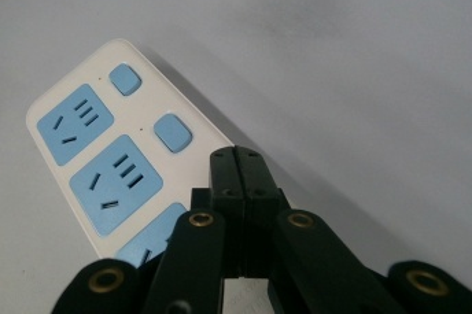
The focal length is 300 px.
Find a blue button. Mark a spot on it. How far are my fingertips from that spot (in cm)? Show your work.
Where the fingertips would meet: at (226, 166), depth ≈ 11.2 cm
Blue button: at (176, 136), depth ≈ 12.7 cm
Ahead = object depth - fingertip depth = 12.7 - 11.2 = 1.5 cm
Right of the fingertips ≈ -2.0 cm
Down from the fingertips ≈ -1.2 cm
Total distance = sqrt(ahead^2 + right^2 + down^2) = sqrt(1.5^2 + (-2.0)^2 + (-1.2)^2) = 2.8 cm
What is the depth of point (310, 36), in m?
0.17
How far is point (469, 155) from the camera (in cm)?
12.2
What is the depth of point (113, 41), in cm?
16.3
